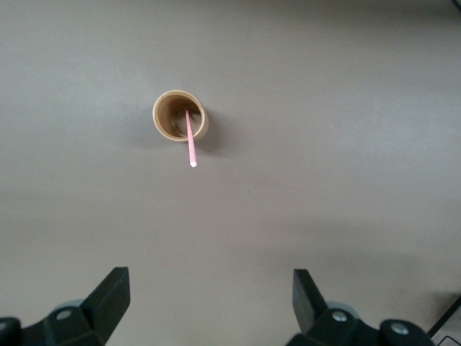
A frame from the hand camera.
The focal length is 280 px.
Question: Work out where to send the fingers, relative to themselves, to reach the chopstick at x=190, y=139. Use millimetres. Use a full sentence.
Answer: For the tool tip to get to the chopstick at x=190, y=139, move it 50 millimeters to the left, 81 millimeters up and 268 millimeters forward.

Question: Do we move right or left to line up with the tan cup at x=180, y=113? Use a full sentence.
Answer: In the photo, the tan cup at x=180, y=113 is found to the left of the gripper.

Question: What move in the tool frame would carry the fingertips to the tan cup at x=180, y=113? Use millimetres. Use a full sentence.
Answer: The TCP reaches the tan cup at x=180, y=113 after a tool-frame translation of 86 millimeters to the left, 133 millimeters up and 397 millimeters forward.

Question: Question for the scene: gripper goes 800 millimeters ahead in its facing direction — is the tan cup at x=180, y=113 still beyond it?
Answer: No

